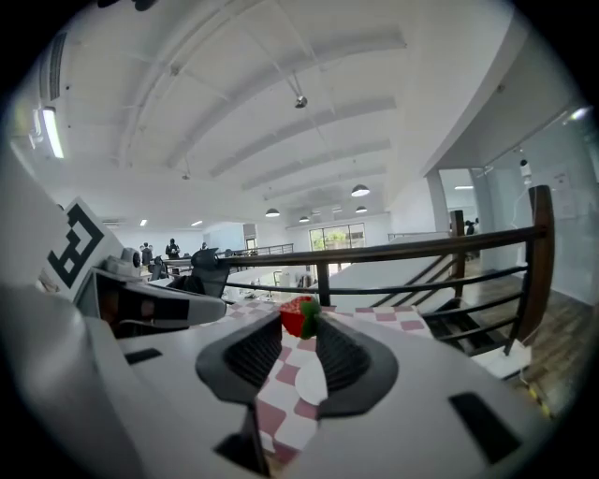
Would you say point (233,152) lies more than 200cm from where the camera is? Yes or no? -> Yes.
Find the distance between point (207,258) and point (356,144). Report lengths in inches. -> Approx. 172.8in.
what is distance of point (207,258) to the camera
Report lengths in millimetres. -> Approx. 966mm.
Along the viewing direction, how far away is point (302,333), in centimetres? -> Approx. 9.7cm.
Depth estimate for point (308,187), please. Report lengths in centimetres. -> Approx. 524.5cm.
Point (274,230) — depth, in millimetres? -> Approx. 6153mm.
